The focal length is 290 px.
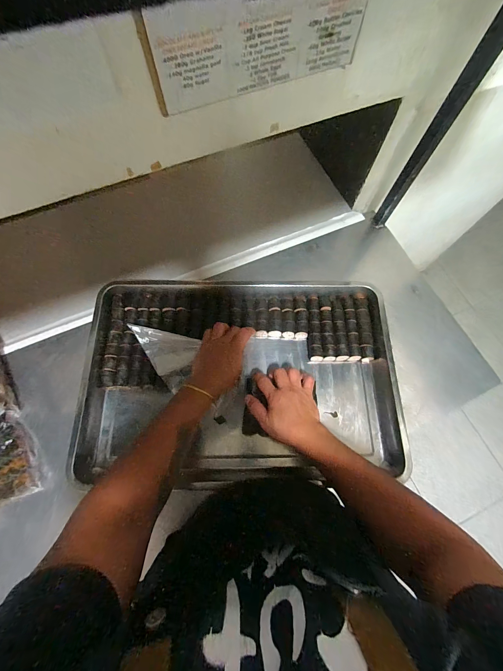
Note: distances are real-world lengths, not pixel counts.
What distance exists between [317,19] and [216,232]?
0.512 meters

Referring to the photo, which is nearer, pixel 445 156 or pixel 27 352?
pixel 27 352

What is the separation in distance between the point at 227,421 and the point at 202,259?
18.80 inches

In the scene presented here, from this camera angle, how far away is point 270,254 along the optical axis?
2.261 feet

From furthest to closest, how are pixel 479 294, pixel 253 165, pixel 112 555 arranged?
pixel 479 294 > pixel 253 165 > pixel 112 555

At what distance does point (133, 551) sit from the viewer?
1.004ft

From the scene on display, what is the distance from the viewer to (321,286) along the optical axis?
2.081 feet

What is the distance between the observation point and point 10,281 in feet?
2.093

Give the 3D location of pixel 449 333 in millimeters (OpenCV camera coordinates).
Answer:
(443, -5, 636)

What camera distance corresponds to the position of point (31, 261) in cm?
64.3

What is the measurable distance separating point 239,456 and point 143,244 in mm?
559

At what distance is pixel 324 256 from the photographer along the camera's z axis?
0.708 meters

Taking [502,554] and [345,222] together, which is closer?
[502,554]

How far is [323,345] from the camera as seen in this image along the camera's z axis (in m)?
0.586

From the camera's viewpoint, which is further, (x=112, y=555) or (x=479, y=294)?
(x=479, y=294)

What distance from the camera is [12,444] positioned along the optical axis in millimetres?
510

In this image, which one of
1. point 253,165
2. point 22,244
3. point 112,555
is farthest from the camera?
point 253,165

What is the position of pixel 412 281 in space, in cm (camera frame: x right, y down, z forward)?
(38.5, -12.9, 68.0)

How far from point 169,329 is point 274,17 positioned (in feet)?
1.588

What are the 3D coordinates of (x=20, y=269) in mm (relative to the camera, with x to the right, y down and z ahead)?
(-514, -148, 640)

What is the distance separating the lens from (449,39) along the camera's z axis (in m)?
0.436

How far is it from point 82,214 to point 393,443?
0.807 metres

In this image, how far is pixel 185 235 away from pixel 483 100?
709 millimetres
